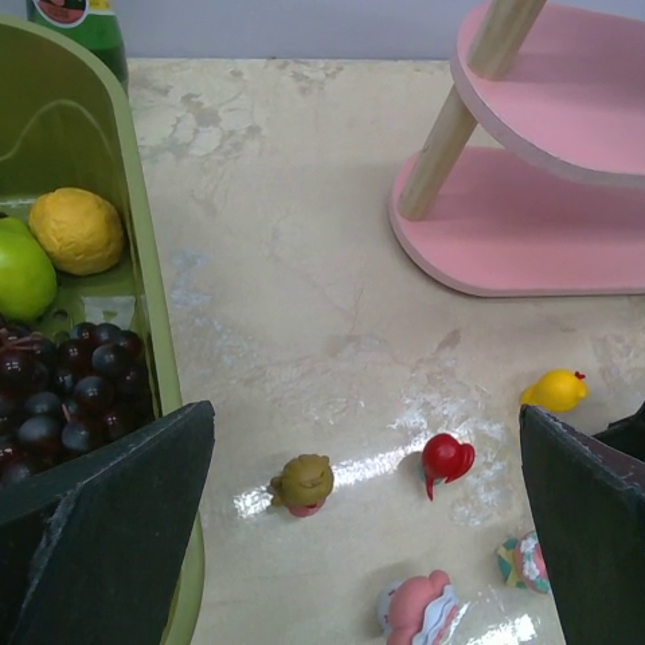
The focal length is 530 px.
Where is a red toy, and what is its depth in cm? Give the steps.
Pixel: (445, 460)
Edge pixels: (423, 474), (465, 443)
Apparent span = sqrt((465 - 423)**2 + (474 - 443)**2) = 52 px
Actual span ~ 4.0 cm
Depth = focal length * actual span / apparent span = 530 * 4.0 / 52 = 40.8 cm
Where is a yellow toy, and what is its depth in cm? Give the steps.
Pixel: (562, 389)
Edge pixels: (526, 391), (587, 391)
Apparent span = 587 - 526 = 61 px
Actual span ~ 5.3 cm
Depth = focal length * actual span / apparent span = 530 * 5.3 / 61 = 46.0 cm
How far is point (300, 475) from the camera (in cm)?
34.8
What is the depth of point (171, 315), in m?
0.422
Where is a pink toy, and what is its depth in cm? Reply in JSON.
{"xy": [418, 608], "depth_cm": 32.8}
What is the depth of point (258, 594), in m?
0.354
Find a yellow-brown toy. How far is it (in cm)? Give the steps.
Pixel: (301, 489)
Edge pixels: (285, 506), (328, 458)
Apparent span = sqrt((328 - 285)**2 + (506 - 458)**2) = 64 px
Actual span ~ 4.3 cm
Depth = focal length * actual span / apparent span = 530 * 4.3 / 64 = 35.6 cm
